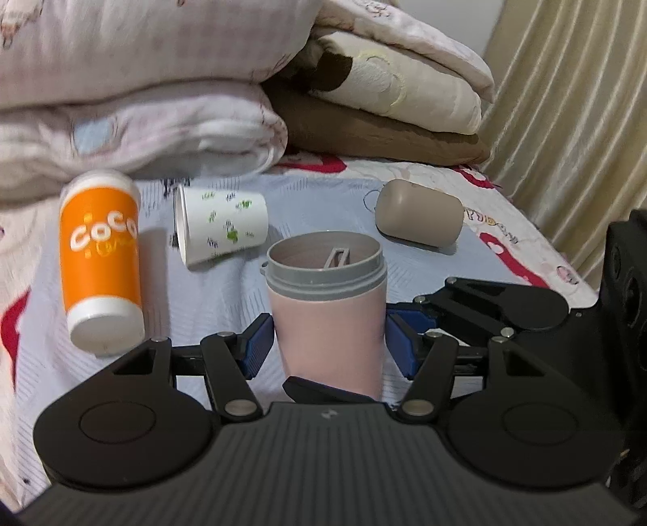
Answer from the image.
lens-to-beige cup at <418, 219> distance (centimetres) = 37.0
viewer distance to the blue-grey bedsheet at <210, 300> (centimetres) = 24.1
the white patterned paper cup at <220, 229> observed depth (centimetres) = 25.1
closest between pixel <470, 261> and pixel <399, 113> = pixel <470, 261>
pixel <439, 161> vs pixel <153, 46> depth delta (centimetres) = 49.4
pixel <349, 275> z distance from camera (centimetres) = 12.7
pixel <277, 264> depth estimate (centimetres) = 13.4
